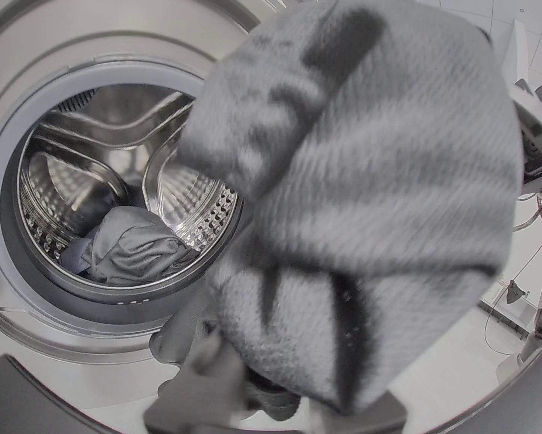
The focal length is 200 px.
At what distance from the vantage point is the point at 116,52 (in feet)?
0.287

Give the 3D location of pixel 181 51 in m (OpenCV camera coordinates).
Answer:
(-0.074, -0.134, 0.117)

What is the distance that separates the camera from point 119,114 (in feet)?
0.963

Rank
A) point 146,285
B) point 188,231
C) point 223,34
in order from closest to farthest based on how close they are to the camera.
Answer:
point 223,34, point 146,285, point 188,231

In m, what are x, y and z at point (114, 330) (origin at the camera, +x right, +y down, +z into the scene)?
(-0.205, 0.154, 0.195)

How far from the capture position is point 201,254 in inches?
13.61

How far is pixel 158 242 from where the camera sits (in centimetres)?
31.8

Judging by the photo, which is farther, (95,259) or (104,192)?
(104,192)

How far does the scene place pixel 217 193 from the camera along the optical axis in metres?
0.549

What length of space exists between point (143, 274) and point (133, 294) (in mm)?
38

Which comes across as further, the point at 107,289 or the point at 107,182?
the point at 107,182

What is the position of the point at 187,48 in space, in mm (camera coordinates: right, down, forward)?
(-70, -138, 118)

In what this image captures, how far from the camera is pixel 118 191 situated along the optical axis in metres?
0.368

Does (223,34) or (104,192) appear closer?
(223,34)

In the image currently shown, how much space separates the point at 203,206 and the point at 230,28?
490 mm

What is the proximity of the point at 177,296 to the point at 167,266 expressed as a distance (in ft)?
0.174

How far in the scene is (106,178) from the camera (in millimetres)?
341

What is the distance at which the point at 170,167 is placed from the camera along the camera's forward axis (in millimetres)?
444

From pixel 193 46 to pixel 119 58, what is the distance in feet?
0.201

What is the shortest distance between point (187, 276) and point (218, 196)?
28.0 centimetres

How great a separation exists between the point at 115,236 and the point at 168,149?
0.225 metres

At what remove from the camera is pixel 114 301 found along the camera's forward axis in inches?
9.18

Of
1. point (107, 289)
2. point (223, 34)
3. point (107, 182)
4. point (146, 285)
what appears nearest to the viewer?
point (223, 34)
